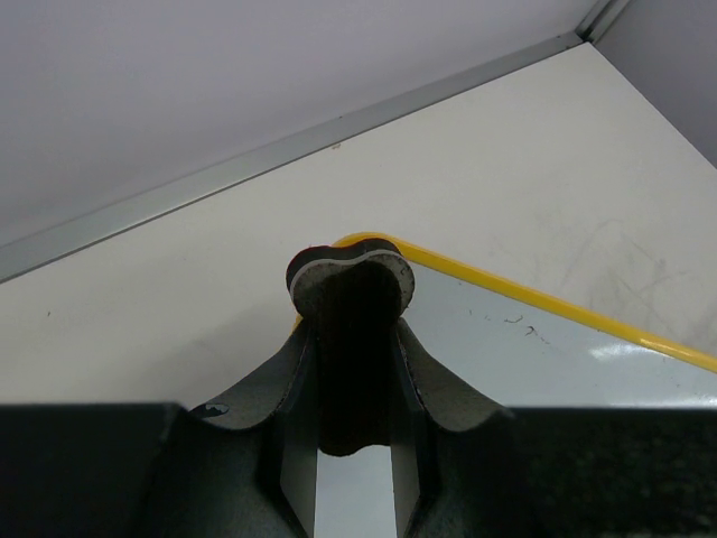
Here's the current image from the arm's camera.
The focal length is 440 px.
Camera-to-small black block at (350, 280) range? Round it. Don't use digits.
thirteen centimetres
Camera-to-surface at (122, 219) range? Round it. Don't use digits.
twenty-nine centimetres
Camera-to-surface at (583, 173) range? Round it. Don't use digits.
forty-four centimetres
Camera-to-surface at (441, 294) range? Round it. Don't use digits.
sixteen centimetres
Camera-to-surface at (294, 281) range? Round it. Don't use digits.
twelve centimetres
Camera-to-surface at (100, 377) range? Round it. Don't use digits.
twenty-five centimetres
